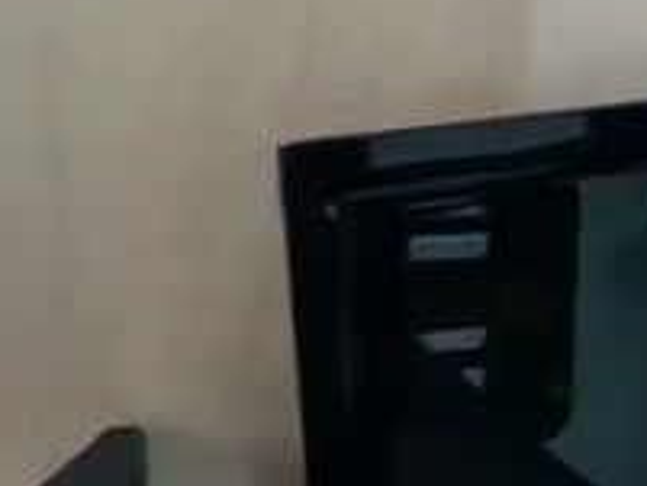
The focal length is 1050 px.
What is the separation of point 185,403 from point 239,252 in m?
0.02

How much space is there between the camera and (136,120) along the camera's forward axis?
10.4cm

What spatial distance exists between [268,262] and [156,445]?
0.02 metres

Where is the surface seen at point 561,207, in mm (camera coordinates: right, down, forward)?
(22, -3, 104)

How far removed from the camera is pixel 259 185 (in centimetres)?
10.9

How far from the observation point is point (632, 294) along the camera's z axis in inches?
4.25

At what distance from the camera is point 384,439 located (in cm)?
10.4

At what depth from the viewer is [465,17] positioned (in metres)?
0.11

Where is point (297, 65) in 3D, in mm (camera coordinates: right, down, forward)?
(-3, -18, 108)

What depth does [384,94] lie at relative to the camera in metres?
0.11

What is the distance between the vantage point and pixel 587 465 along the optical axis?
4.36 inches

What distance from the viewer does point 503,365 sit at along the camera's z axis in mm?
106

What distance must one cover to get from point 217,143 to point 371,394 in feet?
0.10

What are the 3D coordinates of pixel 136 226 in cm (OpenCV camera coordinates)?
(-1.9, -0.2, 10.6)

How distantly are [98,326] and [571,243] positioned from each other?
4.8 centimetres

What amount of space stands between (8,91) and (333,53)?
1.30 inches

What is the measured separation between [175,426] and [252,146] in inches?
1.23

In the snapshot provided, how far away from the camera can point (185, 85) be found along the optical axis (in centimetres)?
10.5
